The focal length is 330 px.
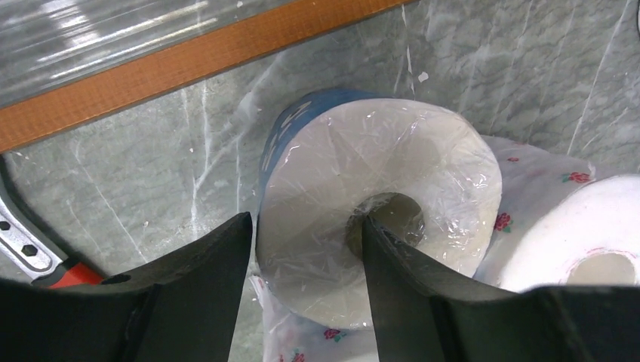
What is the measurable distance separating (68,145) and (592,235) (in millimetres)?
287

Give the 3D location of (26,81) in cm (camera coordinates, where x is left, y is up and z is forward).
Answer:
(16.9, 5.9, 18.6)

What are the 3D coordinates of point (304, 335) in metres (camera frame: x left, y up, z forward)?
(0.007, -0.078, 0.165)

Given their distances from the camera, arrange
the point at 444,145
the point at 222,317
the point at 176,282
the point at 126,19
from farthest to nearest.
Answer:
the point at 126,19, the point at 444,145, the point at 222,317, the point at 176,282

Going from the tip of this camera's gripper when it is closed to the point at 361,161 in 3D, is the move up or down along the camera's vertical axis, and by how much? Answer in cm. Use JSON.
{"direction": "up", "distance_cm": 2.6}

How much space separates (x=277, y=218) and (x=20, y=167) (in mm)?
187

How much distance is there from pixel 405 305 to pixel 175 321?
2.08 inches

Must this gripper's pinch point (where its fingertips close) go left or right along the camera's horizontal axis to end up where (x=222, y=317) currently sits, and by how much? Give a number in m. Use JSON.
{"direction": "left", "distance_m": 0.026}

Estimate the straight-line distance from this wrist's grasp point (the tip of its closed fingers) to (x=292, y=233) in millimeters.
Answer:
19

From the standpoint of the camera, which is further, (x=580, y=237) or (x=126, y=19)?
(x=126, y=19)

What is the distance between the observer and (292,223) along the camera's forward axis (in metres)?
0.13

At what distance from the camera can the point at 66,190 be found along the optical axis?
0.21 meters

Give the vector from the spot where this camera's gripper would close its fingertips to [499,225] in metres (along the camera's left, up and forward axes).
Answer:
(-0.090, -0.002, 0.001)

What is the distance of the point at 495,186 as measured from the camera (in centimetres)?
14.0

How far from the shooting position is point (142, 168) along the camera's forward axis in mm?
213

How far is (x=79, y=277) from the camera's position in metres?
0.22

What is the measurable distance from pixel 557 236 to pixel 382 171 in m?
0.08

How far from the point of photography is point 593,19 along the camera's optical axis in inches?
9.10

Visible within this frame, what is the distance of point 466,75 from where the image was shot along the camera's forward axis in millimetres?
229

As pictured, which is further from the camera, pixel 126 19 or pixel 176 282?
pixel 126 19

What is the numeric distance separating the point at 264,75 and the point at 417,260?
0.527 ft

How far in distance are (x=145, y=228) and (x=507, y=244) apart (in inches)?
8.68

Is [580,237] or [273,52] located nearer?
[580,237]

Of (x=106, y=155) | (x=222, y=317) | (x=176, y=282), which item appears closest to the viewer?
(x=176, y=282)

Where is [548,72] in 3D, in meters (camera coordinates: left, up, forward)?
(-0.170, 0.082, 0.238)

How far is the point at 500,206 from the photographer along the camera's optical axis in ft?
0.51

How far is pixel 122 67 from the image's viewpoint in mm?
173
